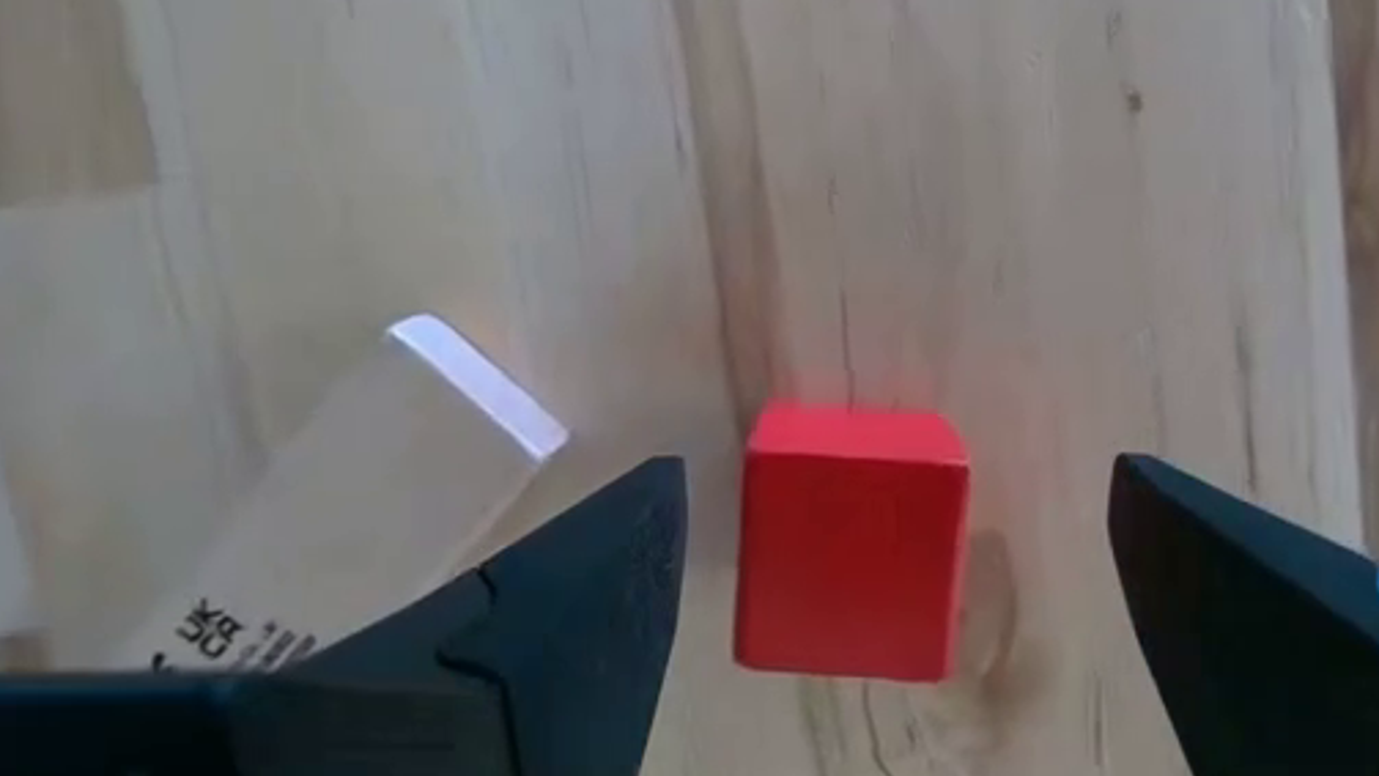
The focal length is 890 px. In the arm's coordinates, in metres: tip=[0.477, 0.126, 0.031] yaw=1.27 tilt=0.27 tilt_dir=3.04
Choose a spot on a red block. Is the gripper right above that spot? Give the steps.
Red block: at (856, 475)
Spot straight below the gripper: (906, 480)
Error right in the image ≈ -0.007 m
Error up in the image ≈ 0.001 m
Image right, in the arm's axes = (cos(yaw), sin(yaw)) = (cos(1.27), sin(1.27)) = (0.296, 0.955)
Image up, in the arm's axes = (-sin(yaw), cos(yaw)) = (-0.955, 0.296)
Move = error right · image right + error up · image up = -0.007 · (0.296, 0.955) + 0.001 · (-0.955, 0.296) = (-0.003, -0.006) m
Target = tip + move = (0.477, 0.126) + (-0.003, -0.006) = (0.474, 0.120) m
Length of the move = √((-0.003)² + (-0.006)²) = 0.007 m
Lined up (within 0.02 m)? 0.007 < 0.02, so yes
